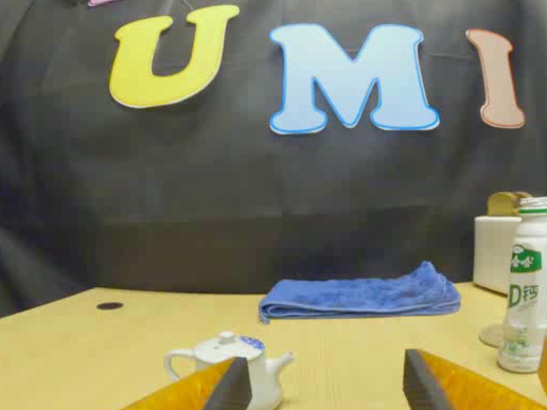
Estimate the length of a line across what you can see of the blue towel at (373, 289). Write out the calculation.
Real size ~ 36.1 cm
Opposite edges: (265, 295), (454, 286)
Size in pixels = sqrt((454 - 265)**2 + (295 - 286)**2) = 189 px
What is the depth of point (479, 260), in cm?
67.8
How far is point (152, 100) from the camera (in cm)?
70.8
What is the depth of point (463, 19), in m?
0.733
